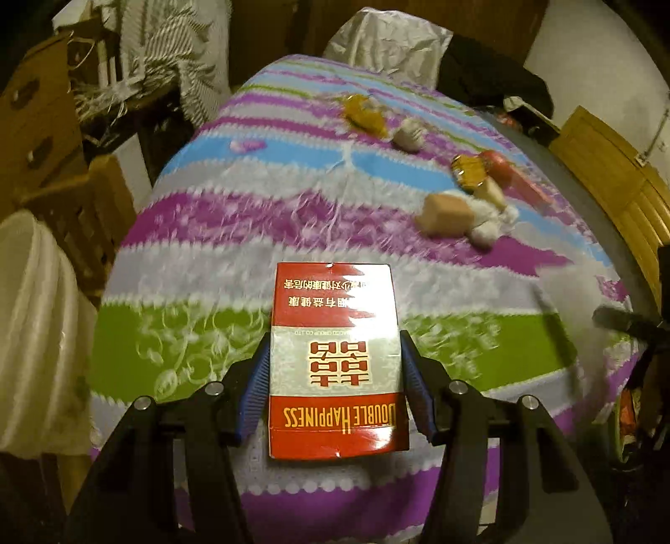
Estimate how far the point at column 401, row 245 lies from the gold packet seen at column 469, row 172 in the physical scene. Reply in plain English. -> Taking depth into account, the gold packet seen at column 469, row 172 and the point at column 401, row 245 are 0.213 m apart.
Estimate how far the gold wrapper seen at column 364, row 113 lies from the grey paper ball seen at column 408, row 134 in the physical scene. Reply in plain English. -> Taking depth into account, the grey paper ball seen at column 408, row 134 and the gold wrapper seen at column 364, row 113 are 0.078 m apart.
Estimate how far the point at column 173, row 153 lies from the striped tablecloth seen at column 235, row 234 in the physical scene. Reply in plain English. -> Taking depth into account, the striped tablecloth seen at column 235, row 234 and the point at column 173, row 153 are 1.104 m apart.
